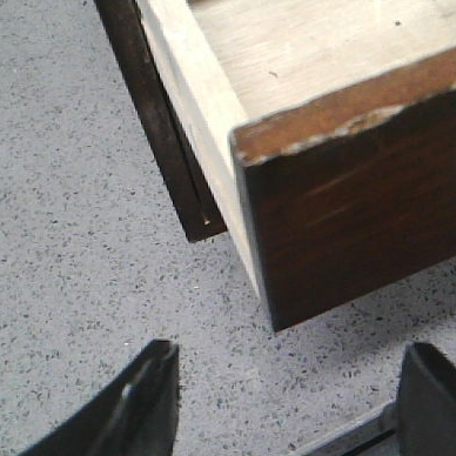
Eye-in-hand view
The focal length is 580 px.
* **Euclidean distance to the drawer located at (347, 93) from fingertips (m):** 0.06
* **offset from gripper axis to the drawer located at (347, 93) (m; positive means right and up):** (0.01, 0.06)
